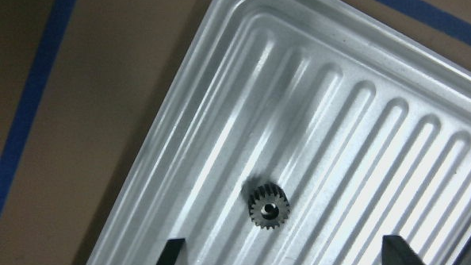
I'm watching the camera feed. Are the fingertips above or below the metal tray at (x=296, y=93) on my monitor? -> The fingertips appear below the metal tray at (x=296, y=93) in the picture.
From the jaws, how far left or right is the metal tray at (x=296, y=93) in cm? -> Looks like 1.0cm to the right.
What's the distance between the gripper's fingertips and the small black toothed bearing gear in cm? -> approx 3.5cm
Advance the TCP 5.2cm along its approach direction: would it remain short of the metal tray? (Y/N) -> N.
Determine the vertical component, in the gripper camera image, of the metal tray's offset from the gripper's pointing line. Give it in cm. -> Jog 6.6cm up.
